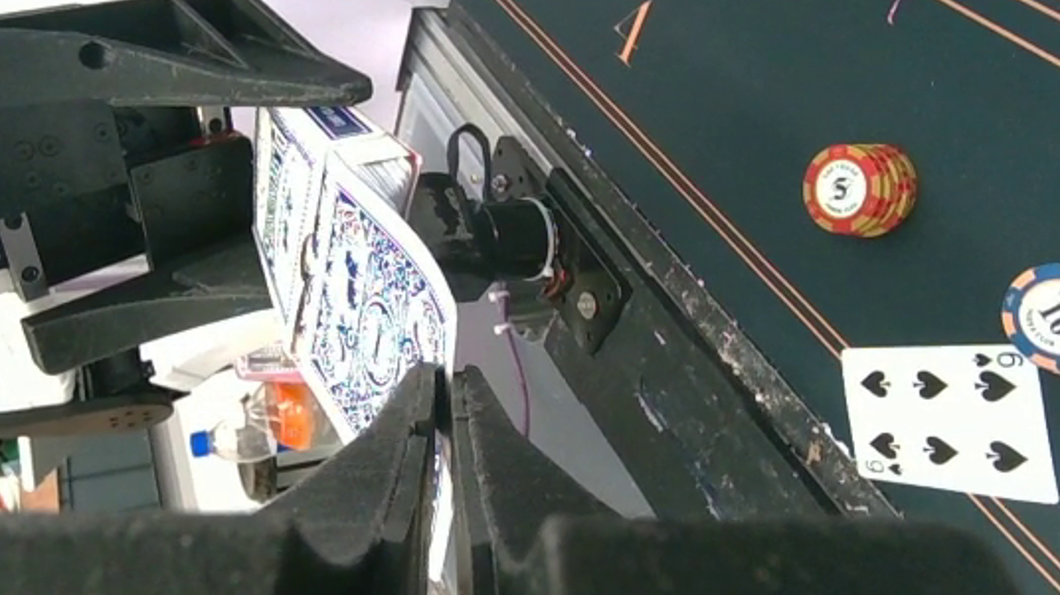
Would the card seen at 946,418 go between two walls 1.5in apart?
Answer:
no
